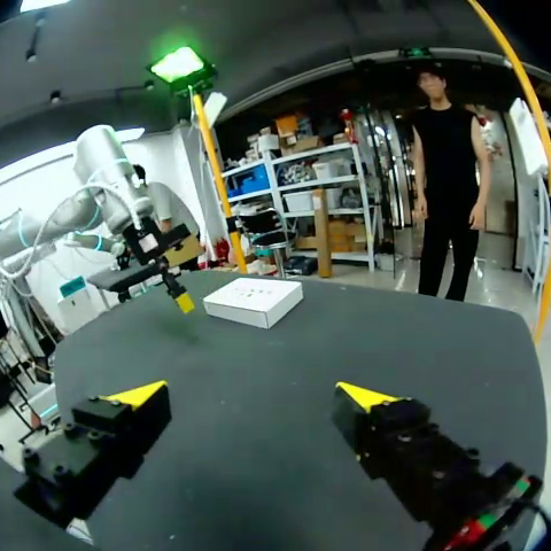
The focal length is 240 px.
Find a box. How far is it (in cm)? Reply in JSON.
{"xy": [254, 299], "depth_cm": 53.0}
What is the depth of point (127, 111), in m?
2.390
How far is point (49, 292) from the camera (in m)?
2.419
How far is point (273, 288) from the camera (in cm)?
55.9
